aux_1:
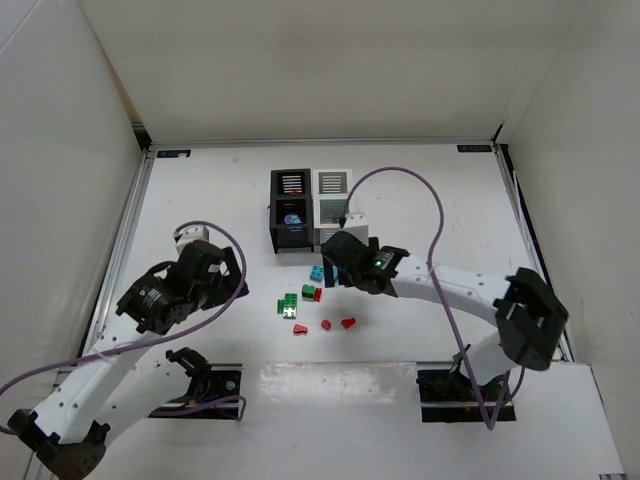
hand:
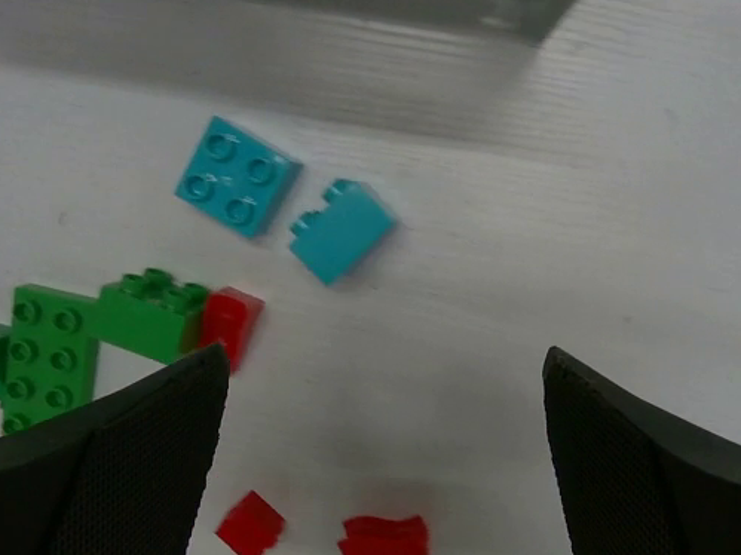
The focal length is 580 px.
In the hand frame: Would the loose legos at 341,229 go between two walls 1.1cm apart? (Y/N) N
